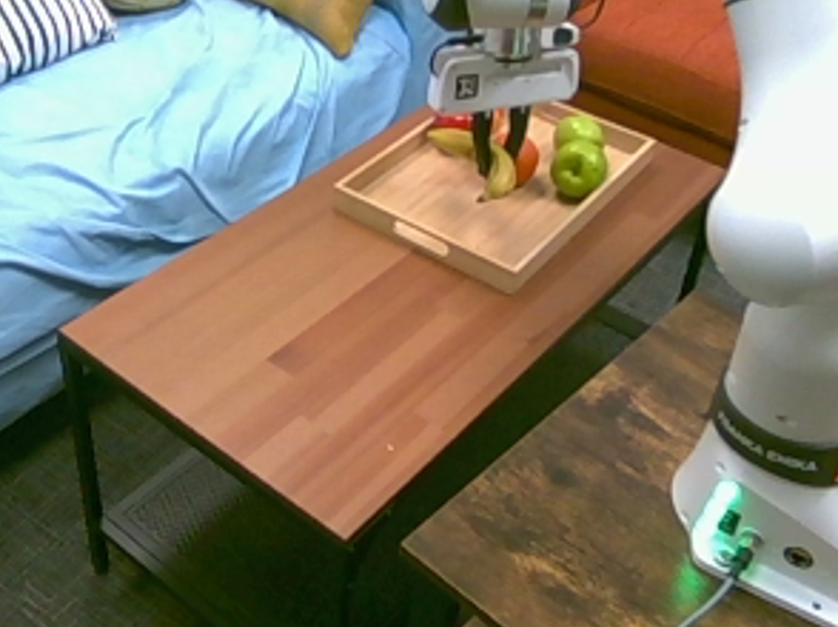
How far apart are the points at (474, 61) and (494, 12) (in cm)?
13.8
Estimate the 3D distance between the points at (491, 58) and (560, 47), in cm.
8.9
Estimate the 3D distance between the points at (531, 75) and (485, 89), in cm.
6.5
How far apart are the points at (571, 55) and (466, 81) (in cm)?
14.4
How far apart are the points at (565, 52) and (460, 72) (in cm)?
14.3
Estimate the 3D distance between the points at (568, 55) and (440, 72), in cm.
17.2
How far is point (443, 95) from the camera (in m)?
1.387
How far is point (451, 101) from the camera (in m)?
1.394
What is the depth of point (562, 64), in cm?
142.9
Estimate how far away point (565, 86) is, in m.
1.444
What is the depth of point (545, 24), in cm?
127.8
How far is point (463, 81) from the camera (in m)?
1.392
